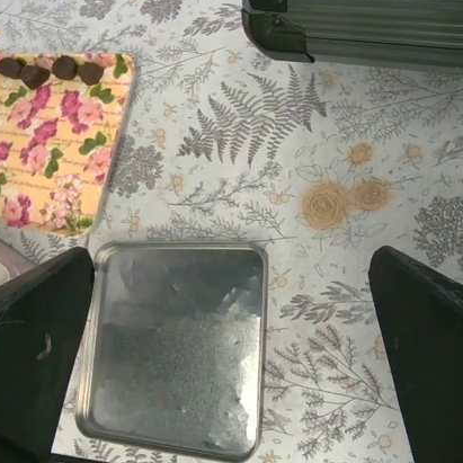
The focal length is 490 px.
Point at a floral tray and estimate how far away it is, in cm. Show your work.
Pixel: (18, 159)
Edges: (1, 223), (45, 55)
Apparent span = √((45 - 1)² + (223 - 55)²) = 174 px
Real span ≈ 21.3 cm
Distance from the camera = focal length × real span / apparent span = 490 × 21.3 / 174 = 60.0 cm
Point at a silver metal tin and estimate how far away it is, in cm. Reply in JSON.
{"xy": [170, 383], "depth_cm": 44.9}
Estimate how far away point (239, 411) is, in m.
0.42
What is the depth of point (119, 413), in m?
0.46
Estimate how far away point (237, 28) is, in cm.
51.9
